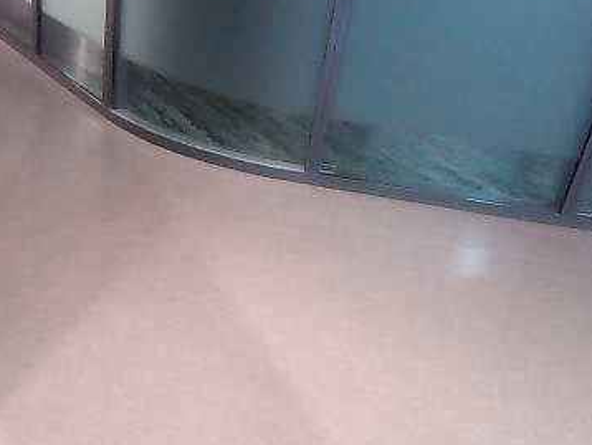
Let me know whether the pinkish floor at pixel (x=394, y=373) is farther from the camera than 300 centimetres. Yes or no?
=> no
Can you tell how far the spot at pixel (x=392, y=134) is from the camera? Say it as you would aloud.
=> two hundred seventy-one centimetres
What's the distance between the spot at pixel (x=392, y=134) and the spot at pixel (x=247, y=356)? Say it as you would aloud.
=> one hundred thirty-three centimetres
what's the real distance the spot at pixel (x=146, y=17) to the spot at pixel (x=520, y=30)
Say it as you would aloud.
=> one hundred thirty centimetres
What is the distance between the camera and the spot at pixel (x=520, y=30)? Say it as you would aloud.
=> two hundred fifty-five centimetres
Is the spot at pixel (x=146, y=17) nearer the camera than the spot at pixel (x=205, y=348) is? Yes or no?
=> no
Can you tell if the spot at pixel (x=205, y=91) is closer to the camera than the spot at pixel (x=247, y=356)? Yes or no?
=> no
Report the depth value at the spot at pixel (x=66, y=53). Say it as you would aloud.
=> three hundred twenty-two centimetres
